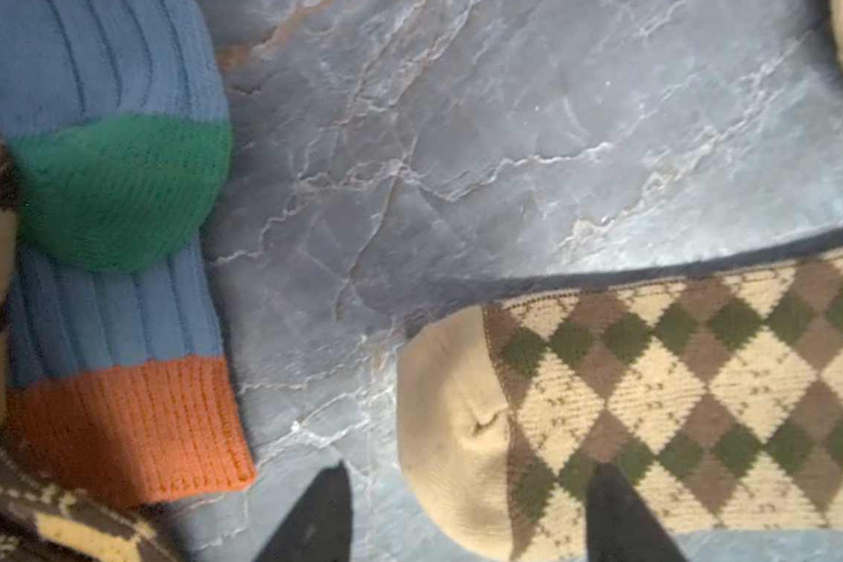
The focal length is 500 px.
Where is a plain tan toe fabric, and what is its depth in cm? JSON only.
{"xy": [454, 410], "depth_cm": 14.2}
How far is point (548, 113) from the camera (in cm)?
13.6
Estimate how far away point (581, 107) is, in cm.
13.6
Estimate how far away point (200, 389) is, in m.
0.141
